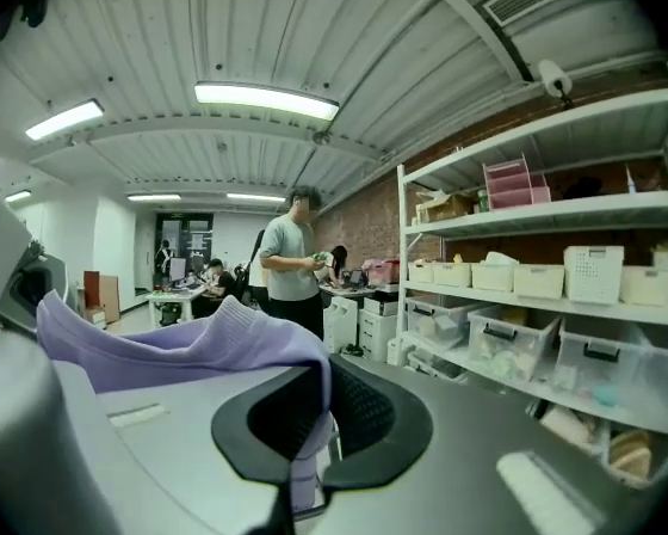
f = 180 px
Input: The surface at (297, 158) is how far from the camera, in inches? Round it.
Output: 104 inches
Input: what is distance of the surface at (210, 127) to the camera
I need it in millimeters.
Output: 1465 millimeters
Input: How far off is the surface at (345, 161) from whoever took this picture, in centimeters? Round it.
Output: 279 centimeters
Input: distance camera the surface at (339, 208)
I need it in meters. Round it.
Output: 3.78 meters
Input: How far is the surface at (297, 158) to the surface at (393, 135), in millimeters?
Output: 1511 millimeters
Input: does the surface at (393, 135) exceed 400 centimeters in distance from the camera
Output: no
